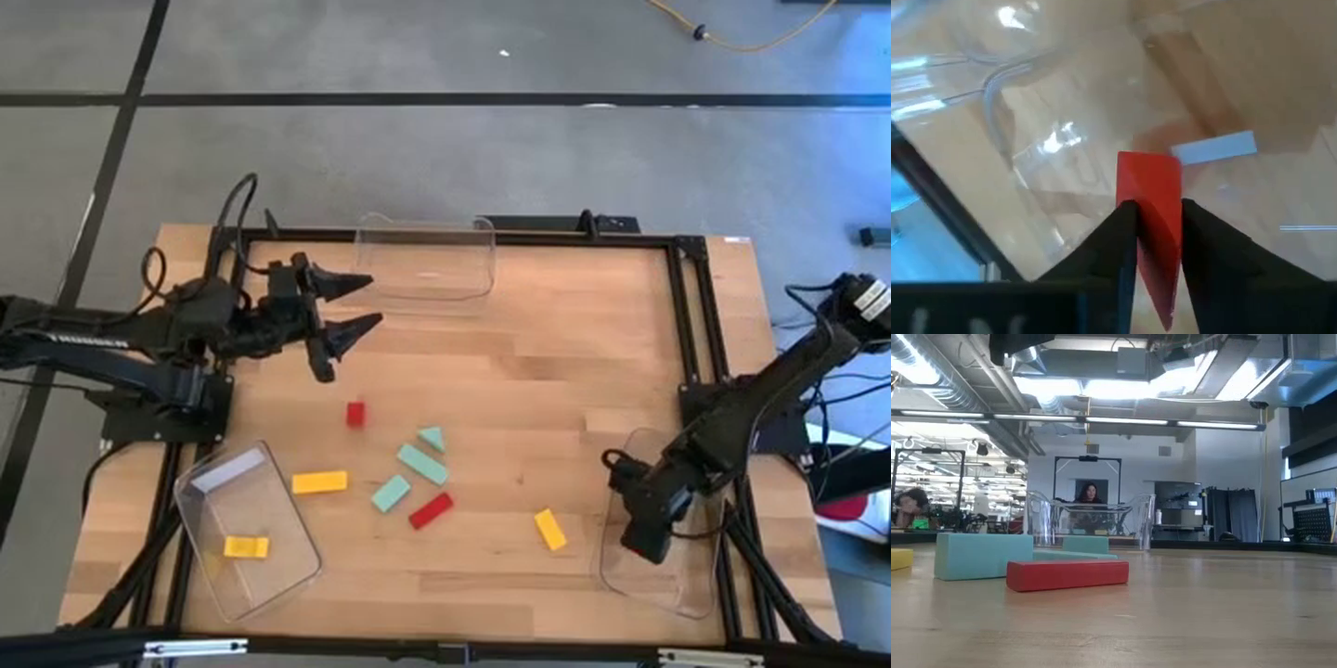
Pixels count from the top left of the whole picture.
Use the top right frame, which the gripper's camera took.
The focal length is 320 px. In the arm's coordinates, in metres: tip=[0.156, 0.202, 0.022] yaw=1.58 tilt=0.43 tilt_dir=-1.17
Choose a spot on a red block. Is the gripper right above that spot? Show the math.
Red block: at (1150, 203)
Going straight down, the gripper lands at: (1182, 173)
Error right in the picture ≈ 0.000 m
Error up in the picture ≈ 0.014 m, after correcting for the viewing angle (in raw pixels, the point is below the landing spot)
Picture right, in the arm's axes = (cos(yaw), sin(yaw)) = (cos(1.58), sin(1.58)) = (-0.009, 1.000)
Picture up, in the arm's axes = (-sin(yaw), cos(yaw)) = (-1.000, -0.009)
Move = error right · picture right + error up · picture up = 0.000 · (-0.009, 1.000) + 0.014 · (-1.000, -0.009) = (-0.014, 0.000) m
New position = tip + move = (0.156, 0.202) + (-0.014, 0.000) = (0.142, 0.202) m
Distance to move = √((-0.014)² + 0.000²) = 0.014 m
Lined up (within 0.02 m)? 0.014 < 0.02, so yes
